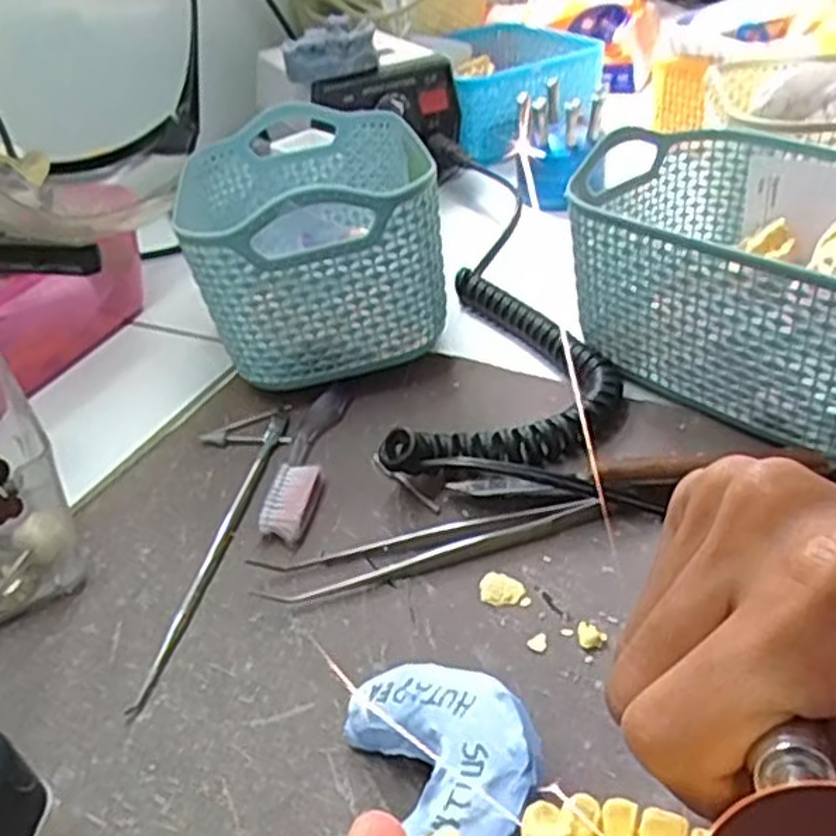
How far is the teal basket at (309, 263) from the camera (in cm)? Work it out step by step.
Edges: (307, 103), (307, 387)
Real size ≈ 14.5 cm
Size in the image = 387 - 103 = 284 px
Focal length ≈ 860 px
Depth = focal length · real size / size in the image = 860 · 14.5 / 284 = 43.9 cm
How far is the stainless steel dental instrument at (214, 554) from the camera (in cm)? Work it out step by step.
Edges: (290, 413), (124, 714)
Real size ≈ 13.5 cm
Size in the image = √((290 - 124)² + (714 - 413)²) = 344 px
Depth = focal length · real size / size in the image = 860 · 13.5 / 344 = 33.8 cm
